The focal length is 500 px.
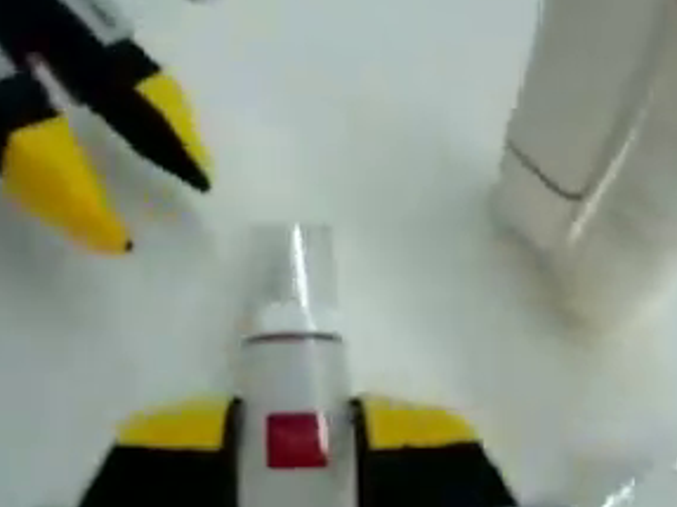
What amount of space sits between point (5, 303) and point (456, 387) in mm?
172

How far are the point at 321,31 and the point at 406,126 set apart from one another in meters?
0.101

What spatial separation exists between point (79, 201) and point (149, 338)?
0.055 m

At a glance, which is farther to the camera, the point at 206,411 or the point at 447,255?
the point at 447,255

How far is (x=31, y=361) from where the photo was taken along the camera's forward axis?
0.498 ft

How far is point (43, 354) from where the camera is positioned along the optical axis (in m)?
0.154

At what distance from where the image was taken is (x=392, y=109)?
0.244 m

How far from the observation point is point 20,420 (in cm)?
13.9

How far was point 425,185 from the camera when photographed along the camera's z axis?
8.47 inches

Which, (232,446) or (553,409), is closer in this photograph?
(232,446)

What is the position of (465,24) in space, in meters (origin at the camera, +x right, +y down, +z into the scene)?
(0.091, -0.155, 0.307)

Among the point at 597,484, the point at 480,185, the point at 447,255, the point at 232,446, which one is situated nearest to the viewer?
the point at 232,446

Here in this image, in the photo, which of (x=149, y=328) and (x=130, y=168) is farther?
(x=130, y=168)

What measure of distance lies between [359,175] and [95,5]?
13.9 cm

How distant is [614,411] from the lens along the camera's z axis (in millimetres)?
156

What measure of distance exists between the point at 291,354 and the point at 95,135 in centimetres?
16.8

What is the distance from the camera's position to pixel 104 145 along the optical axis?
0.218 metres

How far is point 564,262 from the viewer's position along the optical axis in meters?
0.176

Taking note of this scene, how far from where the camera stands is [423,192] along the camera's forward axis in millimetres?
212

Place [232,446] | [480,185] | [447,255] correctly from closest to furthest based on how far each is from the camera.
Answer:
[232,446] → [447,255] → [480,185]

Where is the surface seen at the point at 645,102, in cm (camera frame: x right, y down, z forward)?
(8.8, -3.9, 11.6)

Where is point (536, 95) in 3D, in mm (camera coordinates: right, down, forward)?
(69, -52, 154)

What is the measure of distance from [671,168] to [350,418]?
108 millimetres
